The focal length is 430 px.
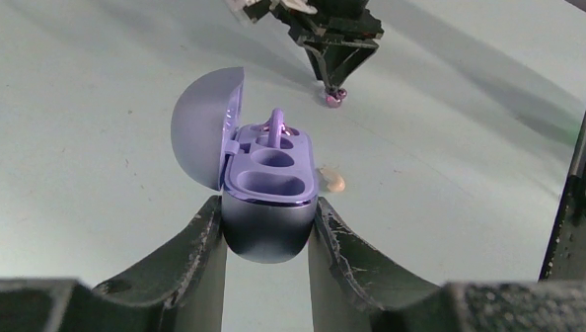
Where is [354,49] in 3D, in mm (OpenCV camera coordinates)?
(63, -119, 435)

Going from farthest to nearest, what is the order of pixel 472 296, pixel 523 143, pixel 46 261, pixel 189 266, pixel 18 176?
pixel 523 143
pixel 18 176
pixel 46 261
pixel 189 266
pixel 472 296

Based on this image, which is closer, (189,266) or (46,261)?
(189,266)

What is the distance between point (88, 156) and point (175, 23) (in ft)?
0.639

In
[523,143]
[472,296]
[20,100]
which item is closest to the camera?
[472,296]

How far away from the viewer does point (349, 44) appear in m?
0.417

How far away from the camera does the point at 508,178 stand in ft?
1.673

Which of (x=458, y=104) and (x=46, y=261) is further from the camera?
(x=458, y=104)

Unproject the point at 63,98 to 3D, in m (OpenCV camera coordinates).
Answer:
(-0.237, -0.070, 0.426)

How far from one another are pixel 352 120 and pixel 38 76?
1.129 feet

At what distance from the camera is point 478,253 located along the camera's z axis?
45.8cm

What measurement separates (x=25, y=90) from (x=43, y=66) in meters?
0.033

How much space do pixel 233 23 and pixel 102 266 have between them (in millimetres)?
318

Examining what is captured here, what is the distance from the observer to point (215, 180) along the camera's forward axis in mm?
116

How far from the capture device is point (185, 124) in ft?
0.369

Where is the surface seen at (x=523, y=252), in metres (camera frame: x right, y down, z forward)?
(0.249, 0.093, 0.470)

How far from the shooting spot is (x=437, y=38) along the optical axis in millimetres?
584

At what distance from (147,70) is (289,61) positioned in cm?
16.6

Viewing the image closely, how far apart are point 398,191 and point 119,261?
0.951 ft

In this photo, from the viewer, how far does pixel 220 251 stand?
9.7cm

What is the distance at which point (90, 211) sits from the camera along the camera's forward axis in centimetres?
38.5

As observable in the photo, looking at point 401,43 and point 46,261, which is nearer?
point 46,261

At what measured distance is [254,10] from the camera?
0.353m
